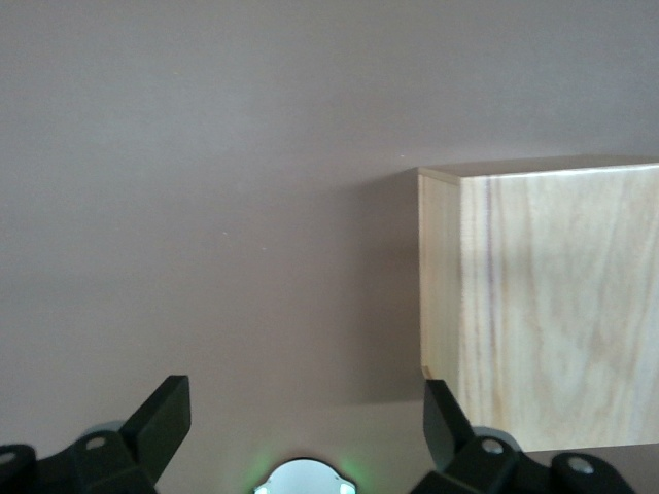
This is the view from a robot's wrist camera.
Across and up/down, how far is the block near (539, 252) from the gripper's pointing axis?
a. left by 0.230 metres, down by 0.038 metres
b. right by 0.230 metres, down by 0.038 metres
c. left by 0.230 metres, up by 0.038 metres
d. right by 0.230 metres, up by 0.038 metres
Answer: d. right by 0.230 metres, up by 0.038 metres
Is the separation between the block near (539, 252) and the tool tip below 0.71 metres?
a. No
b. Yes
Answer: b. Yes
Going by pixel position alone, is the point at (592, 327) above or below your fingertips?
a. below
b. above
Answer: b. above
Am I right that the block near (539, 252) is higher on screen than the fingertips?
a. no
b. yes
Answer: b. yes
